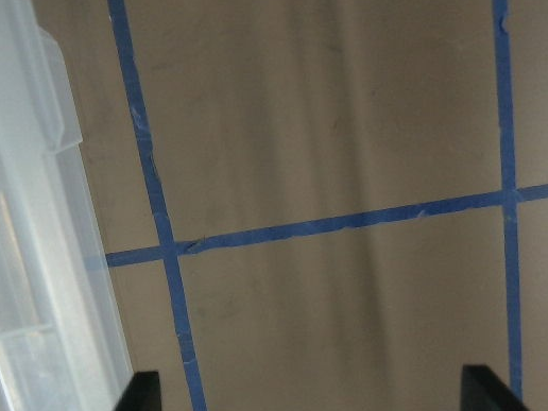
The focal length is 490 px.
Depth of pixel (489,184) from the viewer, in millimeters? roughly 337 millimeters
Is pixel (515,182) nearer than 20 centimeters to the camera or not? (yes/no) no
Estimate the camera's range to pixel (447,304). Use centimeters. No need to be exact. roughly 36 centimeters
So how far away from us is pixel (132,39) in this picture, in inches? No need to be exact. roughly 12 inches
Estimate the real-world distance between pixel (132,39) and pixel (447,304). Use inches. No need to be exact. roughly 11 inches
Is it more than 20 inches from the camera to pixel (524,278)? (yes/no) no
